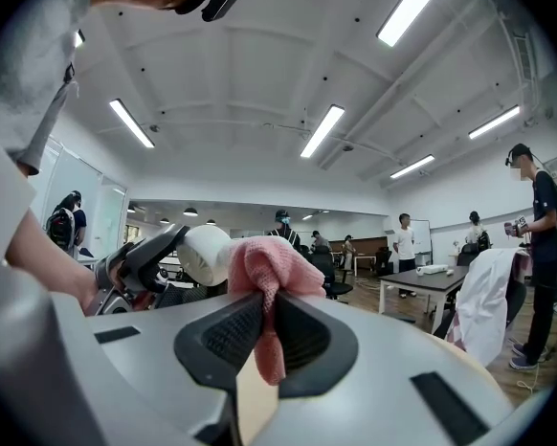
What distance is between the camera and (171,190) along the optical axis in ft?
9.810

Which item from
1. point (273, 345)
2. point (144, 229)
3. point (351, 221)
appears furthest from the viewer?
point (351, 221)

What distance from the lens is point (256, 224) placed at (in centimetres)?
483.7

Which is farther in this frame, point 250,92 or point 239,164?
point 239,164

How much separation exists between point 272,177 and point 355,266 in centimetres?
438.1

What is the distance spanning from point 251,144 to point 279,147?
0.760 m

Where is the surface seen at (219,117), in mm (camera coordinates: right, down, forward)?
(-1262, -2293, 2566)

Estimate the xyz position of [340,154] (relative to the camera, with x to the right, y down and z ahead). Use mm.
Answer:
(1606, -1759, 3380)

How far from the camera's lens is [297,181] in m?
3.823

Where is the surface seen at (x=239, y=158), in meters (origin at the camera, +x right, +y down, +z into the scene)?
(-1.002, -1.681, 3.487)

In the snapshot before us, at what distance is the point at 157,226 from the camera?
4082 millimetres

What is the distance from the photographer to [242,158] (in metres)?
3.505

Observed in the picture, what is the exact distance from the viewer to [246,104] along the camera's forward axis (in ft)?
7.665

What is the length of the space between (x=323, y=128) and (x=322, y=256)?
2226 millimetres

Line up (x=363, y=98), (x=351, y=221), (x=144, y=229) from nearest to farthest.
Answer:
(x=363, y=98) < (x=144, y=229) < (x=351, y=221)

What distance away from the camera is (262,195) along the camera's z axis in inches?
139.09

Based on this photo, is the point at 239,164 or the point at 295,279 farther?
the point at 239,164

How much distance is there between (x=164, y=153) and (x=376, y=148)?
5.541m

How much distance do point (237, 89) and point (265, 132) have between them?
1172 mm

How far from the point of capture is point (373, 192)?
452.7 cm

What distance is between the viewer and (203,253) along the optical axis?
0.132m

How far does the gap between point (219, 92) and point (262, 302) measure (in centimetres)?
327.6

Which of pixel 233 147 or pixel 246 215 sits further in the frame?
pixel 246 215
